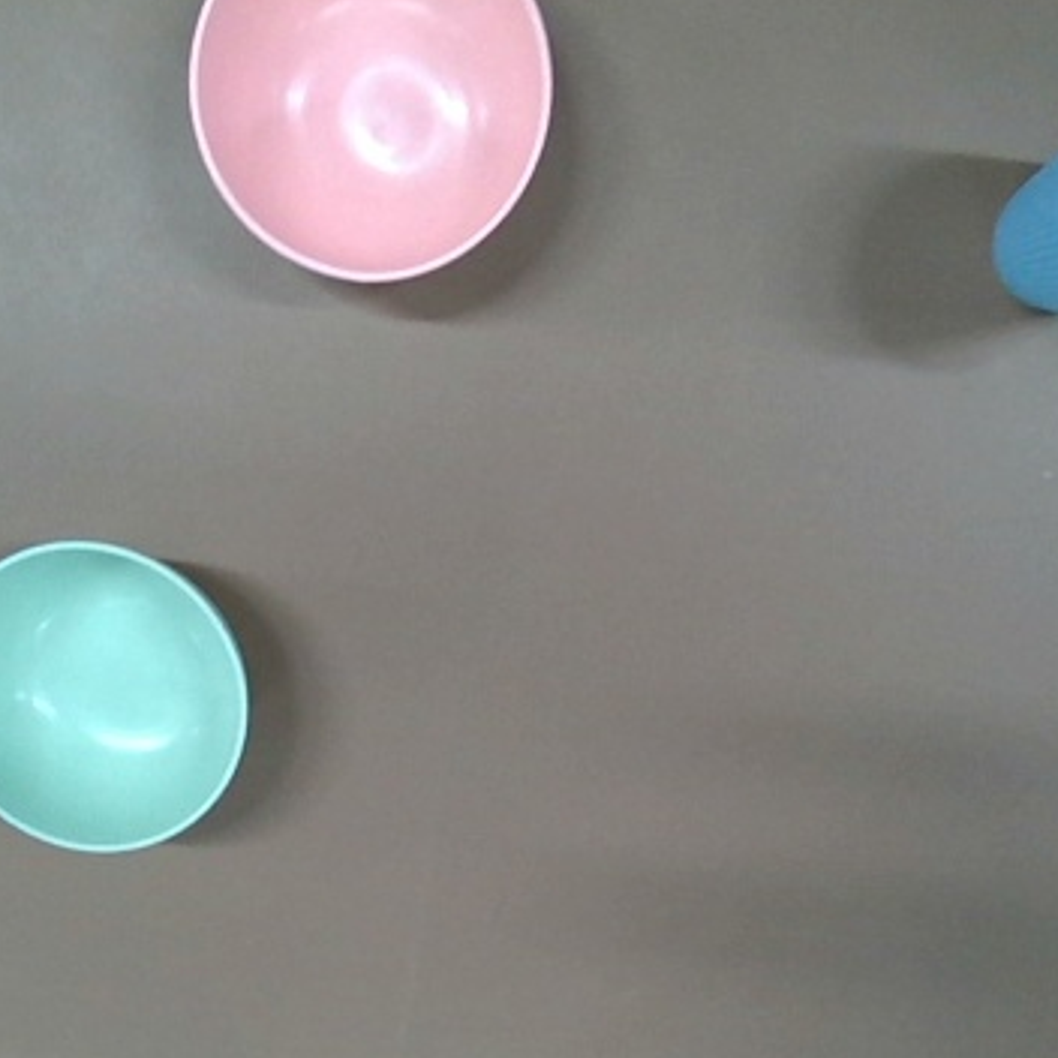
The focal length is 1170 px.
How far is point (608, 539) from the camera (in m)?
0.515
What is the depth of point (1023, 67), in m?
0.467
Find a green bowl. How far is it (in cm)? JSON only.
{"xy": [91, 686], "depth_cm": 53.8}
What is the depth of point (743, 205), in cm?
48.3
